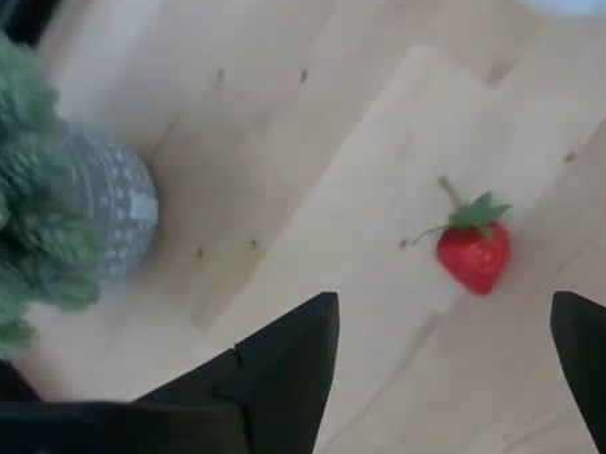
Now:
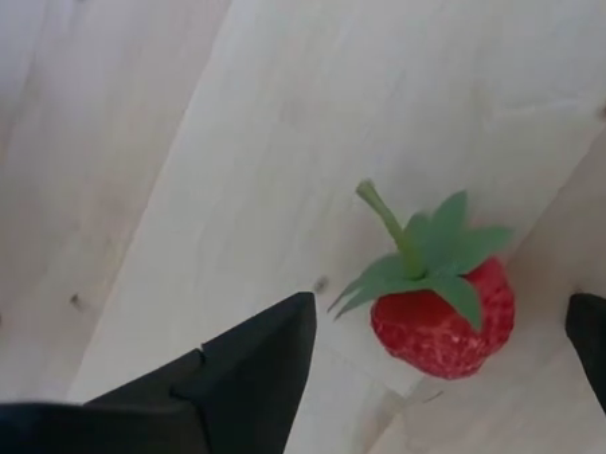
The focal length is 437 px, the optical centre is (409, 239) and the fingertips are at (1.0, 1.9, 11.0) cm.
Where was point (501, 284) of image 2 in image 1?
[506, 236]
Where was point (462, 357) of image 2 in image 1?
[481, 264]
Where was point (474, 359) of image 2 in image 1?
[487, 266]
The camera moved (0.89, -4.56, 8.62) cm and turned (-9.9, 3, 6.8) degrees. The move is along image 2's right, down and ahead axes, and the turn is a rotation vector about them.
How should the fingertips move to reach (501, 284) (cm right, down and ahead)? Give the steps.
Match in image 1: (506, 236)
Lens distortion: small
With the camera's turn undone = (506, 236) rotated by (9.9, -3, -6.8) degrees = (478, 150)
Shift in y = 150 - 284 = -134 px
Pixels from centre = 150 - 239 = -89 px
Depth = (focal length * move down - pixels from centre * move ahead) / shift = (437 * (-4.56) - (-89) * 8.62) / (-134) = (-1992.72 - (-767.18)) / (-134) = -1225.54 / (-134) = 9.1 cm
Right of the camera = (x - centre x) * depth / focal length = (501 - 409) * 9.1 / 437 = 1.9 cm
Down from the camera = (y - centre y) * depth / focal length = (284 - 239) * 9.1 / 437 = 0.9 cm
Offset = (right, down, depth) - fingertips = (1.9, 0.9, 9.1) - (1.0, 1.9, 11.0) = (0.9, -1.0, -1.9) cm
Would closing now pinch that exact spot? maybe
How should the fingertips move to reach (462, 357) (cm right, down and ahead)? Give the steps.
Match in image 1: (481, 264)
Lens distortion: small
With the camera's turn undone = (481, 264) rotated by (9.9, -3, -6.8) degrees = (456, 181)
Shift in y = 181 - 357 = -176 px
Pixels from centre = 181 - 239 = -58 px
Depth = (focal length * move down - pixels from centre * move ahead) / shift = (437 * (-4.56) - (-58) * 8.62) / (-176) = (-1992.72 - (-499.96)) / (-176) = -1492.76 / (-176) = 8.5 cm
Right of the camera = (x - centre x) * depth / focal length = (462 - 409) * 8.5 / 437 = 1.0 cm
Down from the camera = (y - centre y) * depth / focal length = (357 - 239) * 8.5 / 437 = 2.3 cm
Offset = (right, down, depth) - fingertips = (1.0, 2.3, 8.5) - (1.0, 1.9, 11.0) = (0.0, 0.4, -2.5) cm
Would closing now pinch that exact spot? yes
